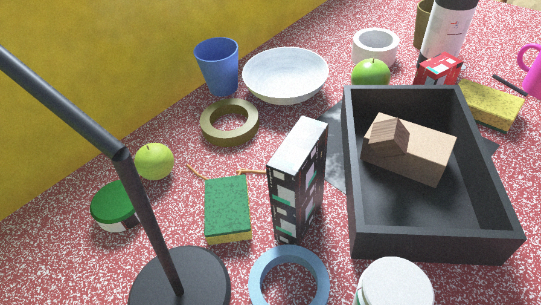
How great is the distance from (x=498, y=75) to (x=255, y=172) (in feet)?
1.860

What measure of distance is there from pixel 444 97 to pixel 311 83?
264mm

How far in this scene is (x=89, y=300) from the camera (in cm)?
48.3

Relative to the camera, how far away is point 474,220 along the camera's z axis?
519 millimetres

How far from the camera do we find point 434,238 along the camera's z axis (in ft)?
1.425

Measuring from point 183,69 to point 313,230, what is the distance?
1.698 ft

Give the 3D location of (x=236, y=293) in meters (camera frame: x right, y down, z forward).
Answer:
(-0.046, 0.192, 0.475)

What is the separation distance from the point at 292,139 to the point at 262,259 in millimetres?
177

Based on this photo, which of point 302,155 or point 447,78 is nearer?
point 302,155

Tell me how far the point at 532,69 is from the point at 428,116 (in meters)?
0.235

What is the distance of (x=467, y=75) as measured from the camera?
2.476 feet

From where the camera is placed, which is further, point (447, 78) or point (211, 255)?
point (447, 78)

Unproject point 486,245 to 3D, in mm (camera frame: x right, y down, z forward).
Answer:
(270, 116, 437)

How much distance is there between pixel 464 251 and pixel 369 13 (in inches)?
28.41

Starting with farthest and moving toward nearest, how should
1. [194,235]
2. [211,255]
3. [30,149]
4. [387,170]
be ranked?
1. [30,149]
2. [387,170]
3. [194,235]
4. [211,255]

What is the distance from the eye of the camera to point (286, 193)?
416mm

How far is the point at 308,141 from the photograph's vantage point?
1.362 feet

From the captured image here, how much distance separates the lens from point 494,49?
810mm

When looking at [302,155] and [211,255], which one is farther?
[211,255]

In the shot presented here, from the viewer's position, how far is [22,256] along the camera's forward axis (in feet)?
1.755

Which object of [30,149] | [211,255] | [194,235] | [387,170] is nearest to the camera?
[211,255]

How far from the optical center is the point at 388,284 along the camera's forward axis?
372mm

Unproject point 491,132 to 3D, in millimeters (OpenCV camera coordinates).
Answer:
(404, -36, 639)
